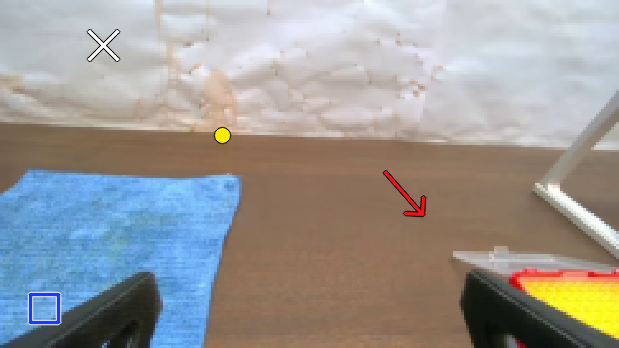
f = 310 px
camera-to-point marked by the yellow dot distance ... 59.9 centimeters
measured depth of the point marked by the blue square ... 26.2 centimeters
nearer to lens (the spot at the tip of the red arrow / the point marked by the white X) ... the spot at the tip of the red arrow
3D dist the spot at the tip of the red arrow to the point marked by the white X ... 58.2 centimeters
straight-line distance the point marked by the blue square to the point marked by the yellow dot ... 39.2 centimeters
